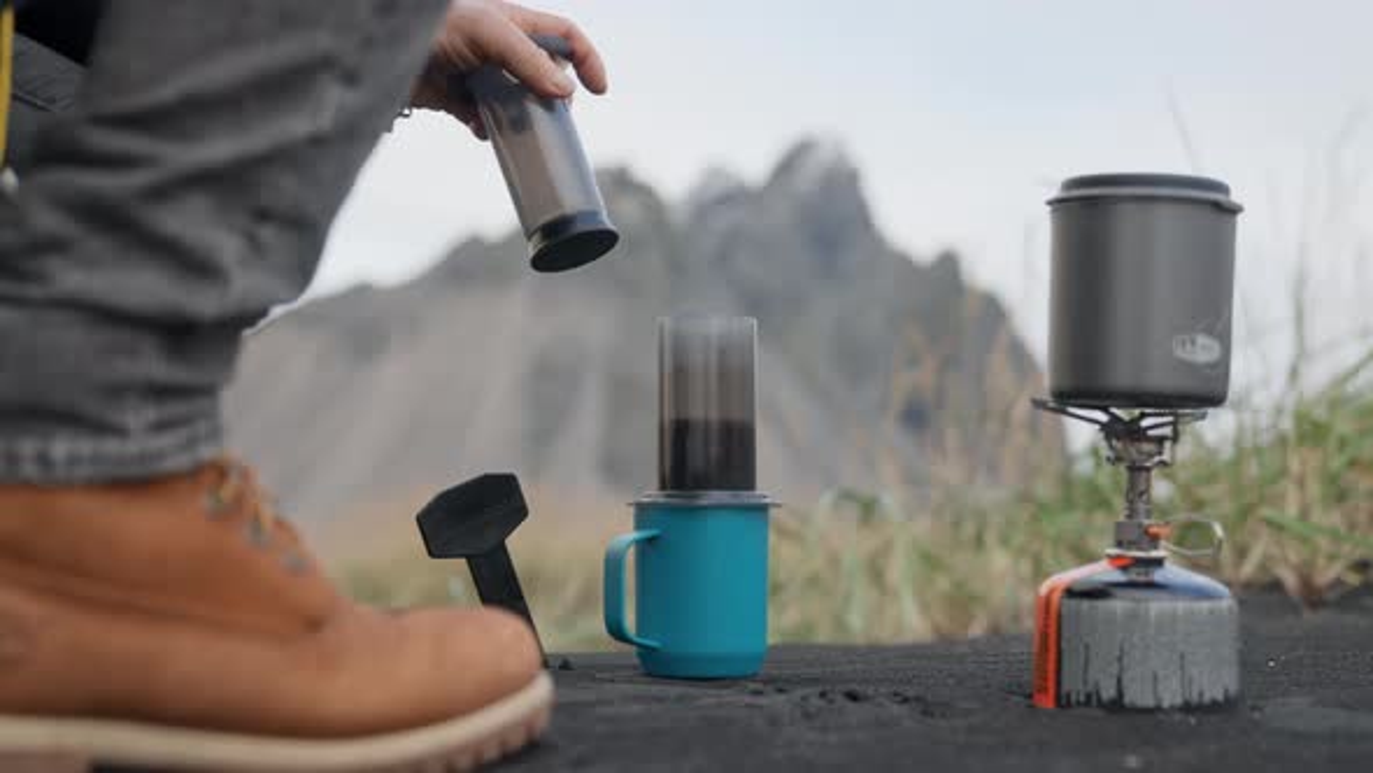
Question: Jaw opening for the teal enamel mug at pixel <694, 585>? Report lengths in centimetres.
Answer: 9.7 cm

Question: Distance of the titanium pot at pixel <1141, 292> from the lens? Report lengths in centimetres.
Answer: 127.7 cm

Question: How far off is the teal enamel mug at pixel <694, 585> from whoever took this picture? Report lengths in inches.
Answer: 54.8 in

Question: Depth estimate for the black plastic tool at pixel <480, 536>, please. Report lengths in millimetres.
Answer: 1413 mm

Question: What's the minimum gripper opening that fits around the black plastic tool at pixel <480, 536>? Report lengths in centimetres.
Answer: 6.5 cm

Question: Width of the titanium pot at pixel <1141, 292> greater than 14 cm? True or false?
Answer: false

